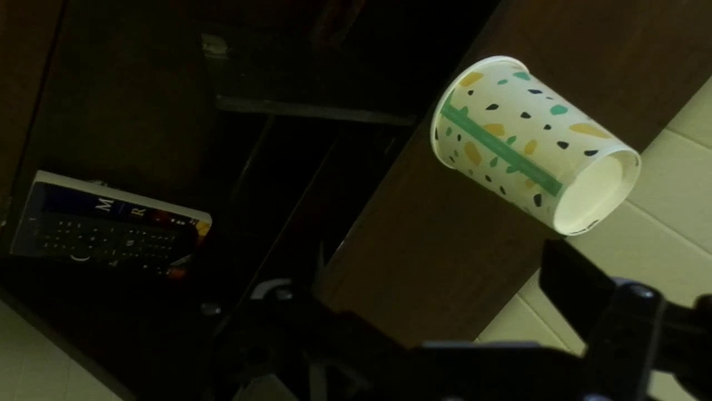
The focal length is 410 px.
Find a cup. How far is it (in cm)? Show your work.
Location: (513, 135)
Edge pixels: (449, 87), (610, 212)
Apparent span = sqrt((610 - 449)^2 + (212 - 87)^2) = 204 px
Physical span: about 12.8 cm
Distance = focal length * physical span / apparent span = 410 * 12.8 / 204 = 25.7 cm
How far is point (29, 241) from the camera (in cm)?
45.4
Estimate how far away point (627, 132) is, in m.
0.39
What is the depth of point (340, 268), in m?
0.34
